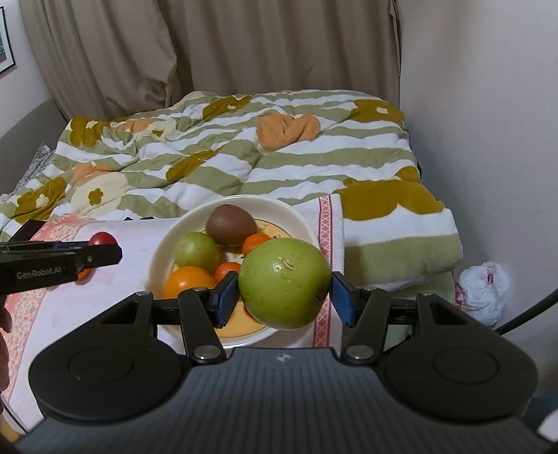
In the real scene, the wall at <488, 104> and the large green apple at <284, 280> are separated by 67.6 cm, point to point.
In the real scene, the striped flowered quilt at <243, 149> and pixel <339, 239> are separated by 54.0 cm, point to point.
In the real scene, the plastic bag at <483, 292> and pixel <505, 223> are separated by 17.1 cm, point to point.
